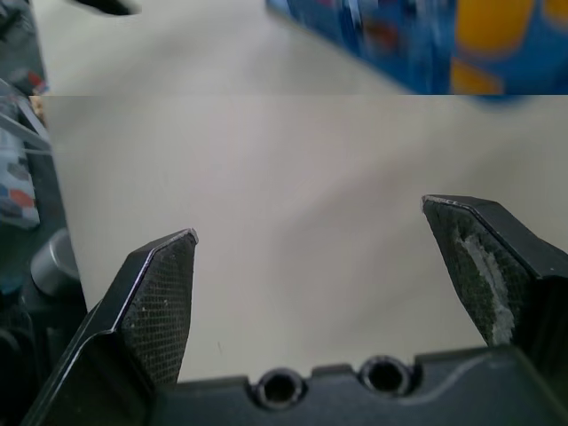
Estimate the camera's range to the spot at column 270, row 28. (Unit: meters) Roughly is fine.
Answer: The spot at column 270, row 28 sits about 0.26 meters away.
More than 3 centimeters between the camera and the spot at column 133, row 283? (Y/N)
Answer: Y
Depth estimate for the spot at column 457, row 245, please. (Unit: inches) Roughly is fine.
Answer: It's 3 inches away.
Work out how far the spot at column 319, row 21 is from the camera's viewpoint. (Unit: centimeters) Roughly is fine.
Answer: 24 centimeters from the camera.
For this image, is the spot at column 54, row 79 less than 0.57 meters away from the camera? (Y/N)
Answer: Y
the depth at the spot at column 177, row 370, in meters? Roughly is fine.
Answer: That's 0.08 meters.
